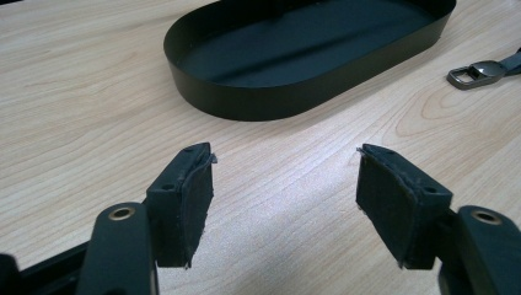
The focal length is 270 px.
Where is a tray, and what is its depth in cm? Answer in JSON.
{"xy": [264, 57], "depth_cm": 24.9}
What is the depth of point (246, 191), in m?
0.16
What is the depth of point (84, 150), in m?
0.18
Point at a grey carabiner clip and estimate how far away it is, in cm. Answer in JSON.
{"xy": [485, 71], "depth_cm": 21.2}
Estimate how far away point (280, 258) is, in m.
0.13
